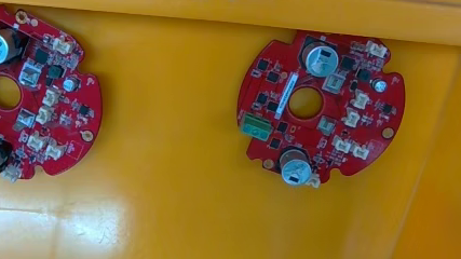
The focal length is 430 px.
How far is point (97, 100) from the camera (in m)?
0.223
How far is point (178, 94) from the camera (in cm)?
23.9
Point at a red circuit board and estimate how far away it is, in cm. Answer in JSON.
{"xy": [263, 87], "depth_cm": 23.6}
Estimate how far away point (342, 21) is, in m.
0.163
